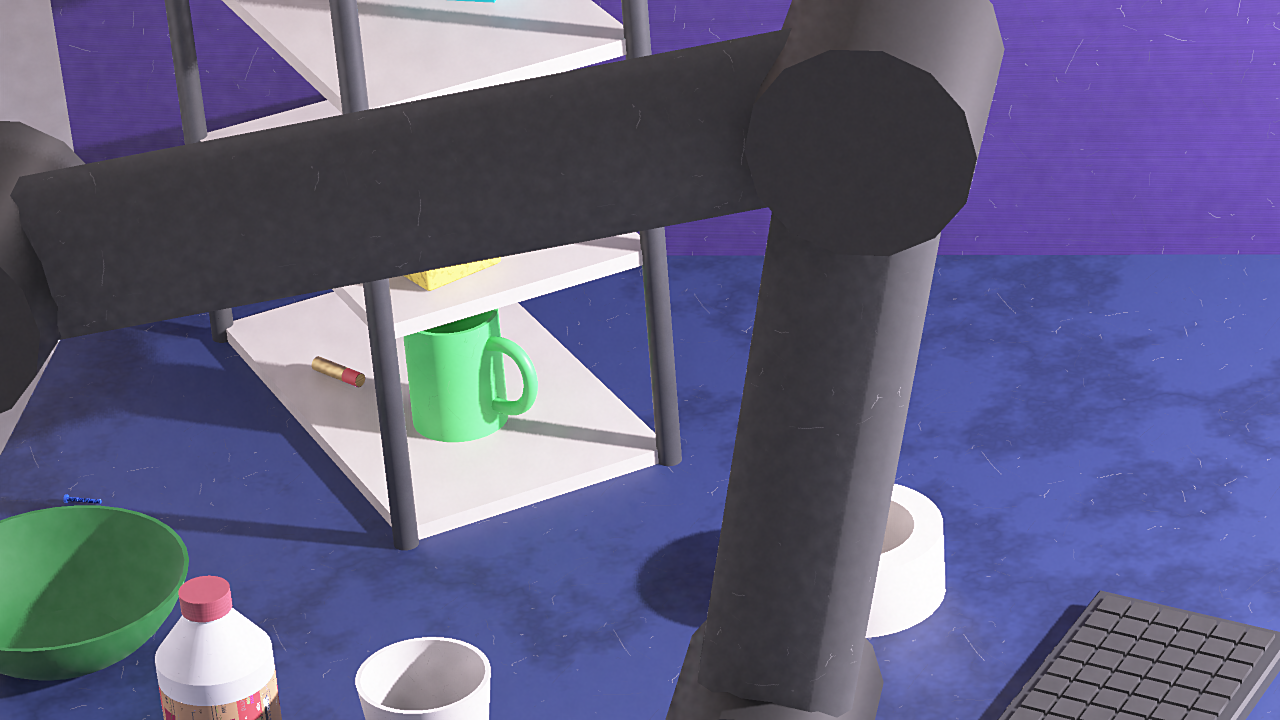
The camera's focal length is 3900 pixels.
distance from the bottle at (215, 660) to the battery at (338, 371) is roughly 0.51 m
distance from the bowl at (83, 588) to pixel (106, 340) is roughly 0.35 m
distance from pixel (27, 615) to the mug at (464, 379) is roughly 0.34 m
distance from pixel (910, 28) to pixel (959, 490) is roughly 0.86 m
distance from pixel (376, 41) to pixel (1114, 662) is roughly 0.62 m
Measured from the camera, the farther of the battery at (338, 371) and pixel (910, 28) is the battery at (338, 371).
